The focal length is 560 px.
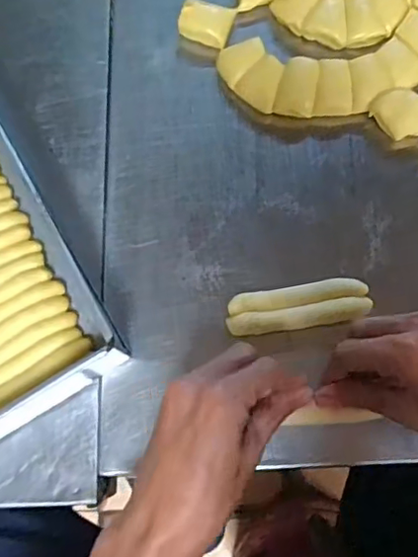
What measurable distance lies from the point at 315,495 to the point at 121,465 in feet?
0.639

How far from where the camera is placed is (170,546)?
1.009ft

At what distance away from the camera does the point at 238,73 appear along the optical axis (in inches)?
18.28

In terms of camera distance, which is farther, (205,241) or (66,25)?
(66,25)

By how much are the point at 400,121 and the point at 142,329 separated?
0.866ft

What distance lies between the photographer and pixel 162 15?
49.8 cm

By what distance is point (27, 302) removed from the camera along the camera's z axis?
428 millimetres

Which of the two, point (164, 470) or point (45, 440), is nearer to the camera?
point (164, 470)

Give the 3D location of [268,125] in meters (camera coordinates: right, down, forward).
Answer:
(0.049, -0.126, 0.457)

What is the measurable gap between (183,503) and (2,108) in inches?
14.44

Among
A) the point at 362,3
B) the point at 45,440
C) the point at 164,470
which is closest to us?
the point at 164,470

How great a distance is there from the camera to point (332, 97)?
1.486ft

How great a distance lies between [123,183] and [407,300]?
9.66 inches

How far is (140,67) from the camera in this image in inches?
19.15

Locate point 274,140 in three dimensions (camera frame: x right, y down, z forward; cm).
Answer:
(5.4, -11.3, 45.5)

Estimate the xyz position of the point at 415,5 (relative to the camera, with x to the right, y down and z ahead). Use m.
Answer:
(0.178, -0.235, 0.468)

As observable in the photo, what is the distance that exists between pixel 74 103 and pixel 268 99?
0.167m

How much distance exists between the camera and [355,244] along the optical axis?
1.412 feet

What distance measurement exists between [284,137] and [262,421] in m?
0.234

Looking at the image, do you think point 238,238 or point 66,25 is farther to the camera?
point 66,25

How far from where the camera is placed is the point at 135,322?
16.83 inches

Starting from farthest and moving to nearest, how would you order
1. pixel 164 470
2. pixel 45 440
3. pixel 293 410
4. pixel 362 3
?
pixel 362 3 → pixel 45 440 → pixel 293 410 → pixel 164 470

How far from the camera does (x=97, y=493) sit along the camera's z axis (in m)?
0.415
